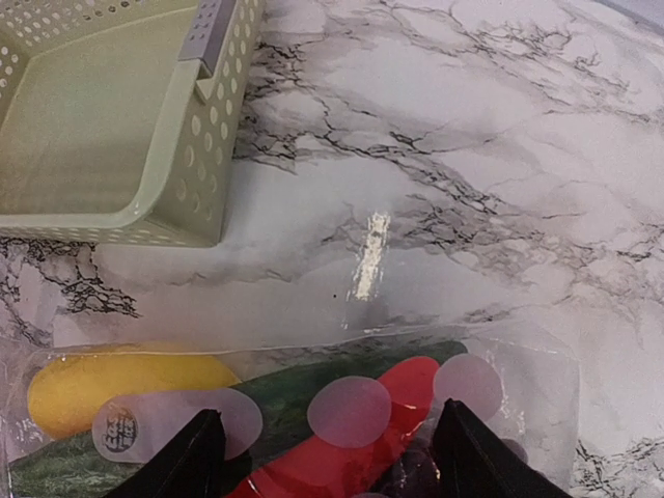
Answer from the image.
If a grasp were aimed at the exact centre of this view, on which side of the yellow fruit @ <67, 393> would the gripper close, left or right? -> right
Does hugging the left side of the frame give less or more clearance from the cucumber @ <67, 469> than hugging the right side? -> less
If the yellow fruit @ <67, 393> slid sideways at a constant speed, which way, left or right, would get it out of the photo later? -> right
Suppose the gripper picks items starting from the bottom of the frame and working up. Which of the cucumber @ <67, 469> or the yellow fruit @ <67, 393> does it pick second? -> the yellow fruit
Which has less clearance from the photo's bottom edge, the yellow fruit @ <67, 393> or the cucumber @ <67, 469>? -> the cucumber
